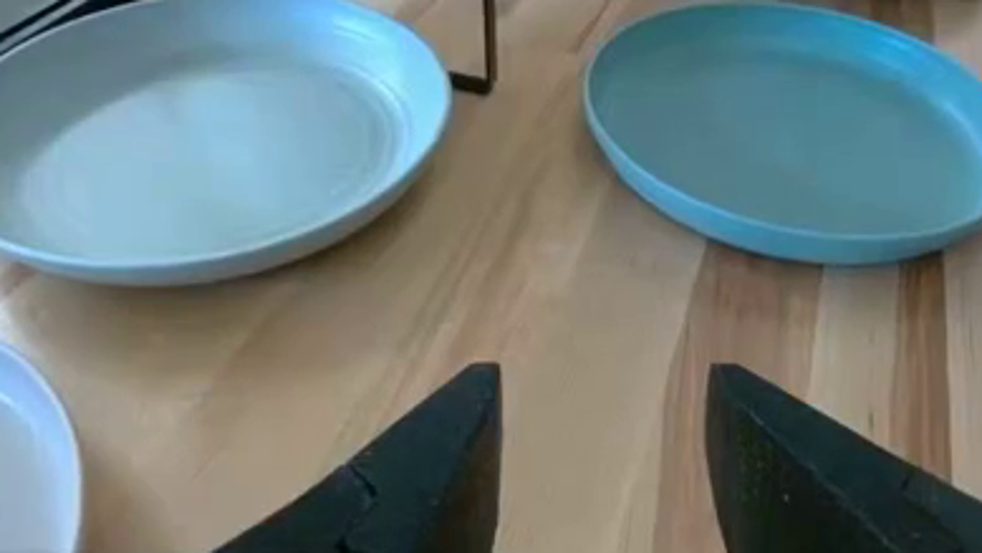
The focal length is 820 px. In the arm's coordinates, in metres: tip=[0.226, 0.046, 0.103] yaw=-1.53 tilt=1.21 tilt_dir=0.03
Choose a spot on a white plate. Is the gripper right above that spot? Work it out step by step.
White plate: at (208, 127)
Spot straight below the gripper: below the picture
Error right in the picture ~ -0.152 m
Error up in the picture ~ 0.236 m
Picture right, in the arm's axes = (cos(yaw), sin(yaw)) = (cos(-1.53), sin(-1.53)) = (0.041, -0.999)
Picture up, in the arm's axes = (-sin(yaw), cos(yaw)) = (0.999, 0.041)
Move = error right * picture right + error up * picture up = -0.152 * (0.041, -0.999) + 0.236 * (0.999, 0.041) = (0.230, 0.162) m
Target = tip + move = (0.226, 0.046) + (0.230, 0.162) = (0.456, 0.208) m
Length of the move = sqrt(0.230**2 + 0.162**2) = 0.281 m
Lined up (within 0.02 m)? 0.281 >= 0.02, so no
